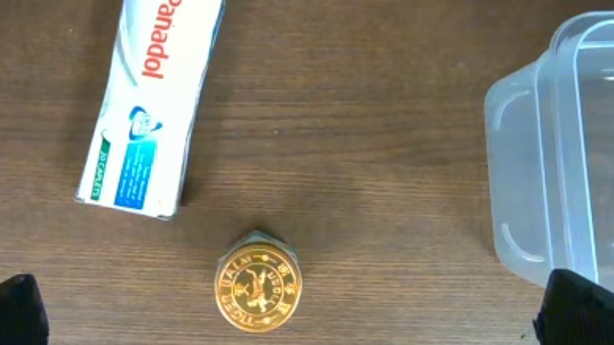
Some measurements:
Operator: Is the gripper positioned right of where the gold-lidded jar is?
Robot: yes
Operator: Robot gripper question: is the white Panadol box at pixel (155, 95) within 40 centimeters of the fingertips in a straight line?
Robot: yes
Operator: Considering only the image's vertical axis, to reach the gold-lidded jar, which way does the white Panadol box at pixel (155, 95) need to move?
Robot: down
